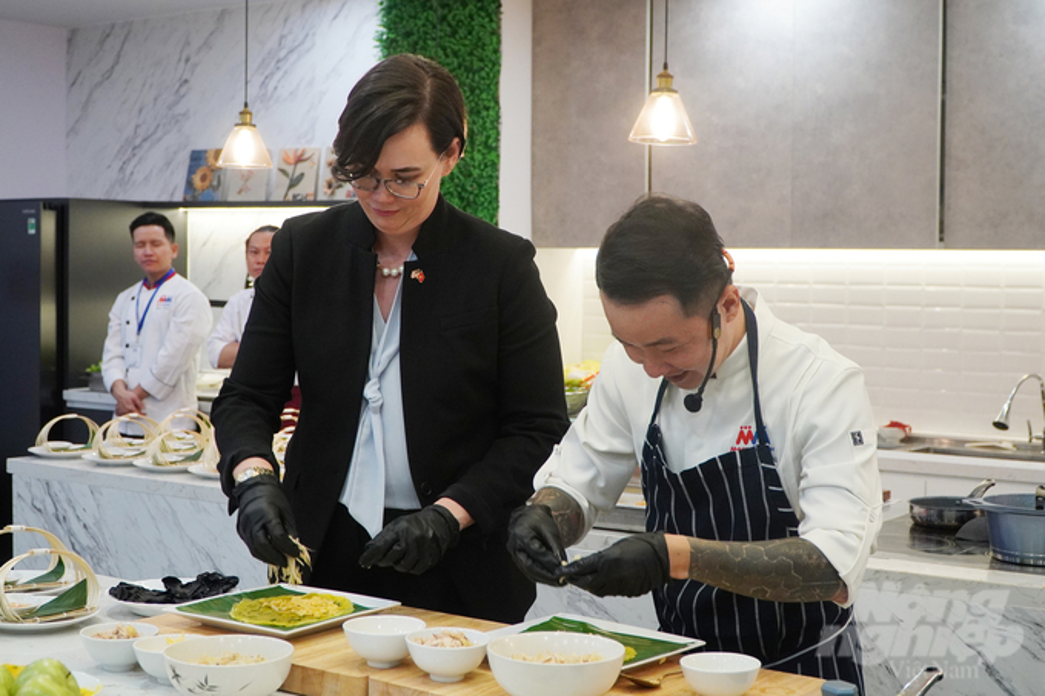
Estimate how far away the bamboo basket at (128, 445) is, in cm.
415.6
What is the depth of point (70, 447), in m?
4.254
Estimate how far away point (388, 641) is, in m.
1.619
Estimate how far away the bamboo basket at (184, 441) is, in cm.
389.5
